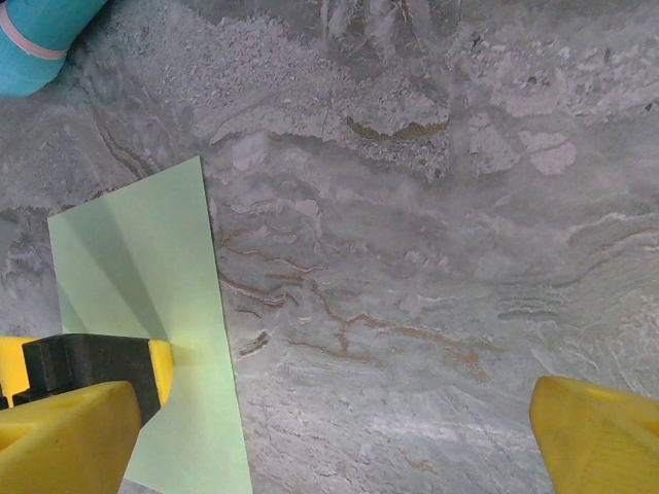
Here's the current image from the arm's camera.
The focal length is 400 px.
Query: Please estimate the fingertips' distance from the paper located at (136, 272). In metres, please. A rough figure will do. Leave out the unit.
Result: 0.20
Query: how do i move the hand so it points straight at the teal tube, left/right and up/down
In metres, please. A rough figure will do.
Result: 0.17 to the left; 0.09 up
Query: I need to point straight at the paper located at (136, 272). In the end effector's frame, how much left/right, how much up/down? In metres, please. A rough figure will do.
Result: 0.12 to the left; 0.05 down
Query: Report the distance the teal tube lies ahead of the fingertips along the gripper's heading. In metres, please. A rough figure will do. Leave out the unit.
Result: 0.20
